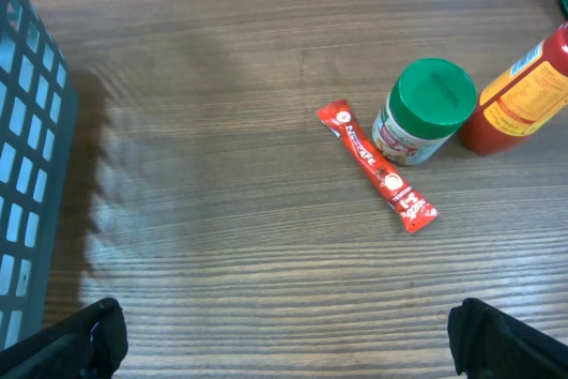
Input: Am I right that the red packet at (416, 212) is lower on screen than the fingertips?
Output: No.
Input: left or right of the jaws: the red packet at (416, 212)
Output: Right.
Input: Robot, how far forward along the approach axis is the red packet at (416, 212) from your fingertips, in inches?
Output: 8.4 in from the fingertips.
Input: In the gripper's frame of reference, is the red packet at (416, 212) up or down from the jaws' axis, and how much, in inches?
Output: Move 3.4 in down.
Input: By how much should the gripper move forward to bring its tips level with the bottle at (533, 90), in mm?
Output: Something like 209 mm.
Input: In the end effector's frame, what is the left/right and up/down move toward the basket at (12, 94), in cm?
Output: The gripper should go 19.7 cm to the left and 2.8 cm up.
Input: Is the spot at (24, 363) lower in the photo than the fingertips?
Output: Yes.
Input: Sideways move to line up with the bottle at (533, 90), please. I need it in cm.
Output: Should be 19.0 cm to the right.
